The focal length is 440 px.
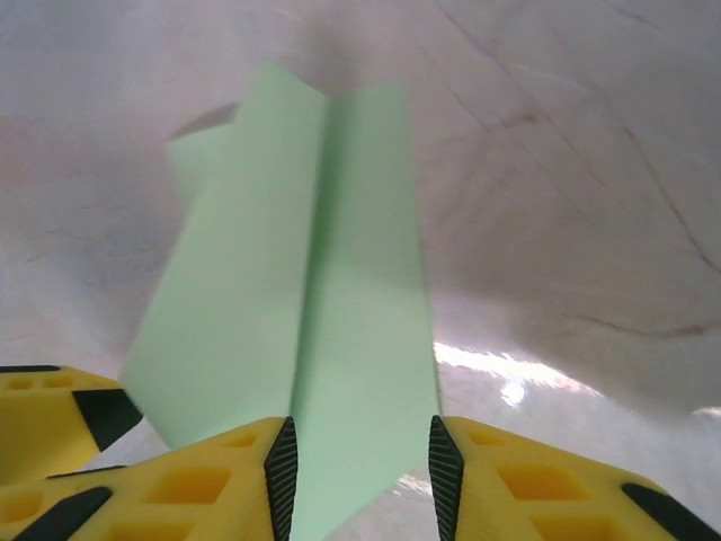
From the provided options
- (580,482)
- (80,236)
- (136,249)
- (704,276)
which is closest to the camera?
(580,482)

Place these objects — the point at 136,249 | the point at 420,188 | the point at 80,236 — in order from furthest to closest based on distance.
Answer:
the point at 80,236, the point at 136,249, the point at 420,188

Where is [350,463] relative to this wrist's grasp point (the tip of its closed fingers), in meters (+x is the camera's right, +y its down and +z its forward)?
(-0.003, 0.032, 0.062)

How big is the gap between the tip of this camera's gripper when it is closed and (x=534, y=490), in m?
0.035

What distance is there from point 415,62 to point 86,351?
0.802ft

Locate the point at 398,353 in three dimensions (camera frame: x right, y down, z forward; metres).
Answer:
(0.013, 0.024, 0.130)

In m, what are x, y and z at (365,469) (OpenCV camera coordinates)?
(0.004, 0.068, 0.152)

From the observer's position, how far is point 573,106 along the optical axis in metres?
0.088

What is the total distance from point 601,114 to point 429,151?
3.7cm

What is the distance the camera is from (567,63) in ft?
0.284

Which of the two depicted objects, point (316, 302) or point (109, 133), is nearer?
point (316, 302)

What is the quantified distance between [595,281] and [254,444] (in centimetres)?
7.7

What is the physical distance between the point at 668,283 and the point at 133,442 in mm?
269

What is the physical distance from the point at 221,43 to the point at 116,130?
70 mm

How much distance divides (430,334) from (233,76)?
9.7cm

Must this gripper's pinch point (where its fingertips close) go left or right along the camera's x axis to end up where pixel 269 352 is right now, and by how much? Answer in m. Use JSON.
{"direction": "left", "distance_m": 0.033}

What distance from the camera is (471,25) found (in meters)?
0.094

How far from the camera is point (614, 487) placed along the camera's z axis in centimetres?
6.1

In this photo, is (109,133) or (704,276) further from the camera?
(109,133)

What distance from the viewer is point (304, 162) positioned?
0.129 m

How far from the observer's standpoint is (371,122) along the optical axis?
11.3 cm

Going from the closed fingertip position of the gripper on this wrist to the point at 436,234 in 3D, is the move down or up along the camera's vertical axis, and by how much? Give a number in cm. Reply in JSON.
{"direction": "up", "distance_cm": 4.4}

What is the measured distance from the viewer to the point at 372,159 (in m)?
0.116

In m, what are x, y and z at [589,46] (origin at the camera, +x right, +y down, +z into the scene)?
(0.045, -0.043, 0.084)

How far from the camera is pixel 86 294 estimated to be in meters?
0.232

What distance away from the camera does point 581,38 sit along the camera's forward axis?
8.4cm
